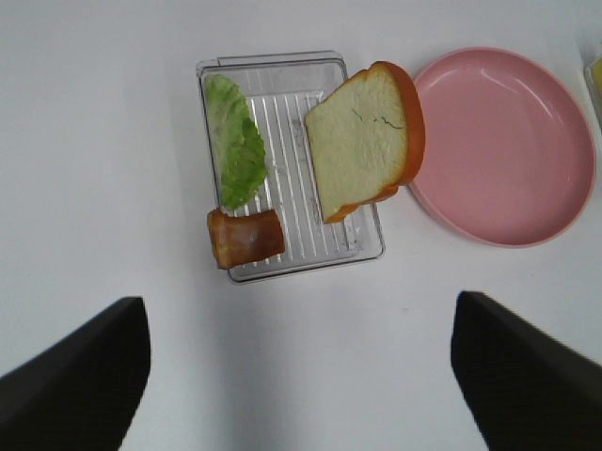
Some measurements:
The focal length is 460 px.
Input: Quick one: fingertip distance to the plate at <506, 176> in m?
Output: The gap is 0.422 meters.
